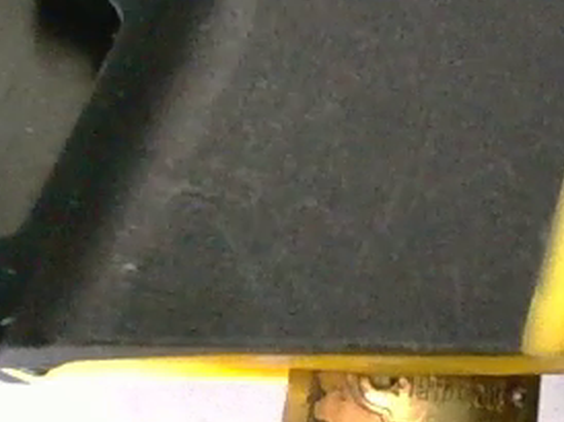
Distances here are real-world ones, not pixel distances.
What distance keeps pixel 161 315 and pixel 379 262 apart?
15mm

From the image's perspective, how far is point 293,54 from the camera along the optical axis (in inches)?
2.16

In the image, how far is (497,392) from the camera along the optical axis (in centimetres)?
7.7

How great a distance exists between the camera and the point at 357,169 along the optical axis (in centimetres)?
5.5

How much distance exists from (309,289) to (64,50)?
0.024 m

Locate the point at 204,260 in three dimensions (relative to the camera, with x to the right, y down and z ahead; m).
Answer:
(-0.005, 0.003, 0.051)

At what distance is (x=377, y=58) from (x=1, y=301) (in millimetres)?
29

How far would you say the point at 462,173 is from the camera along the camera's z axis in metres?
0.059

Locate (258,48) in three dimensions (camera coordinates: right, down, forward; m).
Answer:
(-0.001, -0.011, 0.054)

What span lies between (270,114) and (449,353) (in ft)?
0.070

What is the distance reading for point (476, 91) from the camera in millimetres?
61

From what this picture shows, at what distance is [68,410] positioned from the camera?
0.512 ft

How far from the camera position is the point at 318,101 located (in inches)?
2.16

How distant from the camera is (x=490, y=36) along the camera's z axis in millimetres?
63

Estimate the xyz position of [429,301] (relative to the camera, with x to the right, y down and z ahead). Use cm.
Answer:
(1.0, 0.6, 5.6)

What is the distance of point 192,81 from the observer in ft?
0.174
